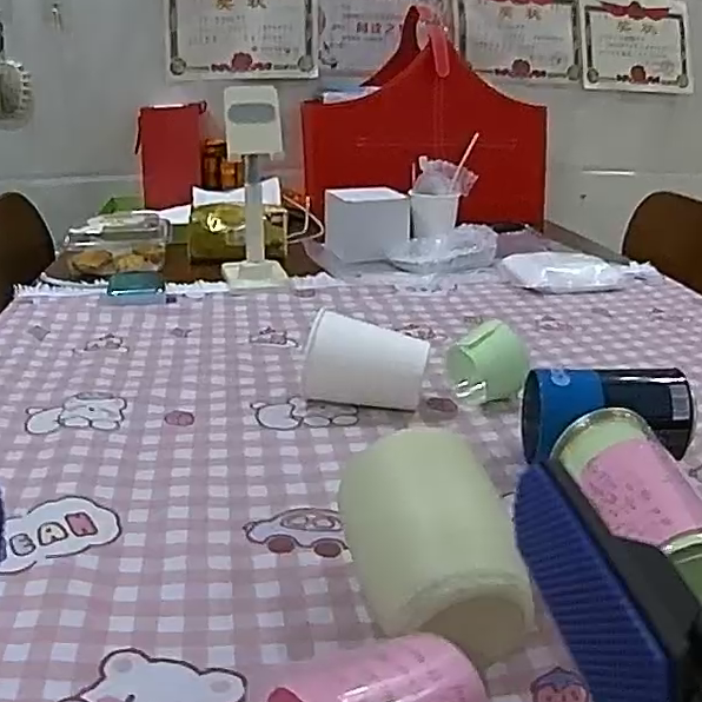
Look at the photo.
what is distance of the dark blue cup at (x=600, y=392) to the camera About 41.6cm.
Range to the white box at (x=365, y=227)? The depth is 96.8cm.
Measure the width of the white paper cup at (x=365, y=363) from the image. Close to 6.3cm.
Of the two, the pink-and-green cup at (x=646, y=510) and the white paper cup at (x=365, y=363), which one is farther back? The more distant is the white paper cup.
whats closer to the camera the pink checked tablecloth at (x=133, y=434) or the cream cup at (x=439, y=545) The cream cup is closer.
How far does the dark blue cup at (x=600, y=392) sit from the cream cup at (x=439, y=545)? Roughly 20.1cm in a straight line.
